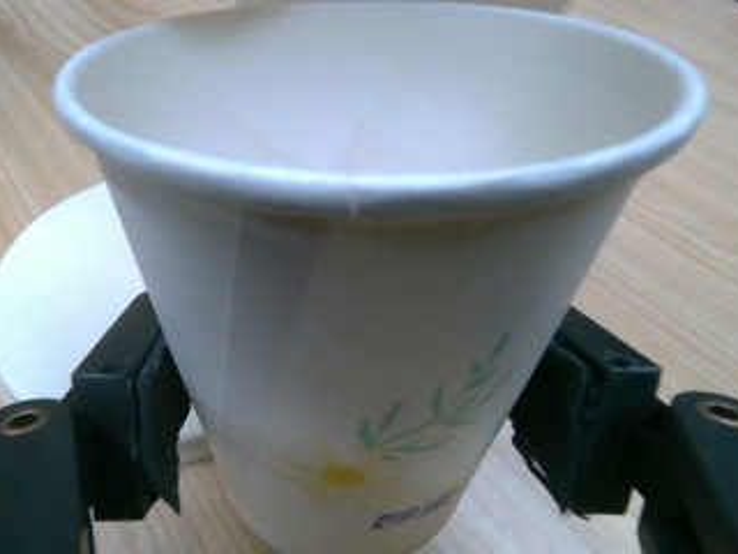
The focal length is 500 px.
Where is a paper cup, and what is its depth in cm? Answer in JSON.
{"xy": [381, 287], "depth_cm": 4.3}
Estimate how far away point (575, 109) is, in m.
0.068
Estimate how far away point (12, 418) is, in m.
0.063
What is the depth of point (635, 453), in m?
0.067
